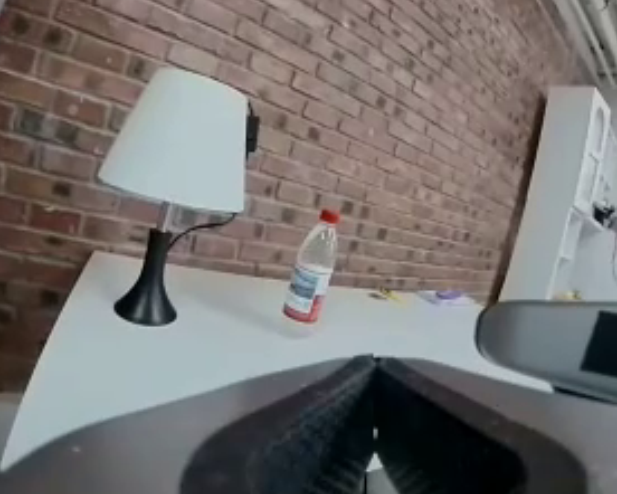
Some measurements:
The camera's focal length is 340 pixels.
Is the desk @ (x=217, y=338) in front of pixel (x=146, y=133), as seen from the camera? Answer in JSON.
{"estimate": false}
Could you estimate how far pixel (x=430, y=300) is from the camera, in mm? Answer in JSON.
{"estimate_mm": 1081}
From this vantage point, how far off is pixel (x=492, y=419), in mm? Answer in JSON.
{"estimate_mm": 67}
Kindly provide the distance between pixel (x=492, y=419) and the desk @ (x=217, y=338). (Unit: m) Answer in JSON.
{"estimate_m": 0.510}
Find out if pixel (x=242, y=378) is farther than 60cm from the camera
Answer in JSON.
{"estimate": false}
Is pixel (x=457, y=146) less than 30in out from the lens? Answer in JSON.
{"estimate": false}
